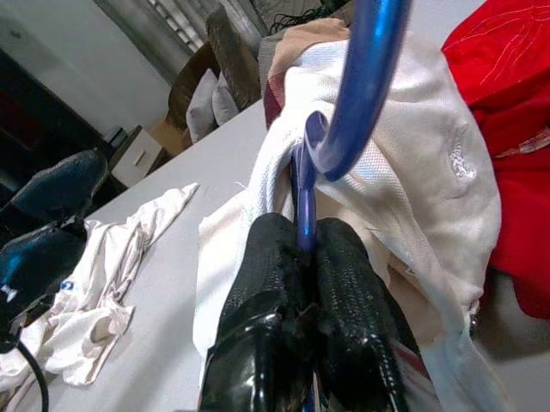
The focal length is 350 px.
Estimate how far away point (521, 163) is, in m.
0.26
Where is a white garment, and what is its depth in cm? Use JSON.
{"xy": [87, 319], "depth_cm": 53.1}
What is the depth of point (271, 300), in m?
0.06
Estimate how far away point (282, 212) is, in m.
0.11
